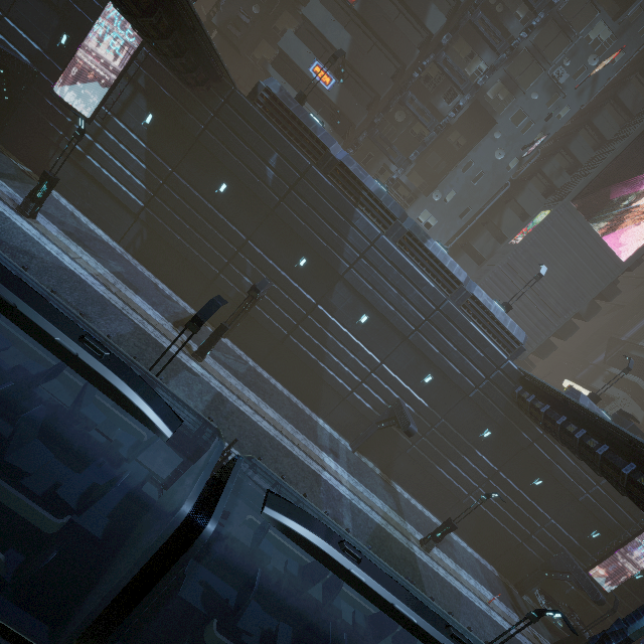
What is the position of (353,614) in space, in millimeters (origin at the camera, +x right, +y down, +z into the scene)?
(684, 6305, 6945)

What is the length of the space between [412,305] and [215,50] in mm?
17165

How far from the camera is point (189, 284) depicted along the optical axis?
2122 cm

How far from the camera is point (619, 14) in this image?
29.3m

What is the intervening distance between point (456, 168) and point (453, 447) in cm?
2517

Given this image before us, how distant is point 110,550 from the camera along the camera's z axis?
6551 millimetres

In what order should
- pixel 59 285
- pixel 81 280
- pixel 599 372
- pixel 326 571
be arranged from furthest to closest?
pixel 599 372, pixel 81 280, pixel 59 285, pixel 326 571

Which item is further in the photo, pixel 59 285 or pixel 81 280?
pixel 81 280

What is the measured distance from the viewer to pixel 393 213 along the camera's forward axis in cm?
2033

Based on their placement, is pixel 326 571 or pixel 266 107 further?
pixel 266 107

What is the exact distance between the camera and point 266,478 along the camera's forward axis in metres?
13.9

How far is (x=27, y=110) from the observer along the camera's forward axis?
19.0 metres

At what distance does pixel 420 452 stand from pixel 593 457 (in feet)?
33.7

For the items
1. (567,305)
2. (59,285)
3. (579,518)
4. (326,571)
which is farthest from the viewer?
(567,305)

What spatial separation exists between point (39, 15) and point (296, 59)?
1677 centimetres

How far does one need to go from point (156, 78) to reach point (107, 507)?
22.4m

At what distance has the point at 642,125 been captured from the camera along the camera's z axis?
2831 centimetres

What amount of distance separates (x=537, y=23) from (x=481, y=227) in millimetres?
16338

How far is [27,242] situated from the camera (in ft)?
47.3

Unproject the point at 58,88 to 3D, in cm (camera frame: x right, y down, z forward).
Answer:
(-1539, -1368, 1883)

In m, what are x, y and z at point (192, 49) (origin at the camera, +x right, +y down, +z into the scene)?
(-6.24, -13.13, 15.53)

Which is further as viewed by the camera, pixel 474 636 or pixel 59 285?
pixel 474 636

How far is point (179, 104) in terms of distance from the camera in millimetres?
18859
